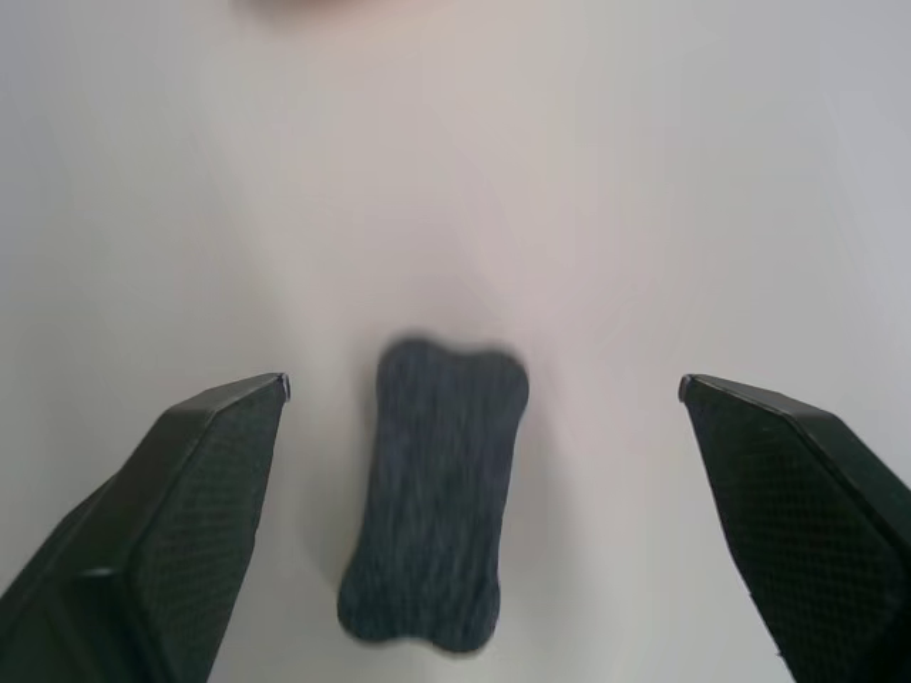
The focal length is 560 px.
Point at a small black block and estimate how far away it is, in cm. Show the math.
Position in the image: (432, 490)
Opposite edges: (413, 637), (459, 348)
Size in pixels = sqrt((459 - 413)^2 + (637 - 348)^2) = 293 px
Physical size ≈ 6.5 cm
Depth = focal length * physical size / size in pixels = 560 * 6.5 / 293 = 12.4 cm
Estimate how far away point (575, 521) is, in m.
0.14
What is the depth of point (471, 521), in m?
0.12
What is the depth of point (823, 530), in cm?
6.5
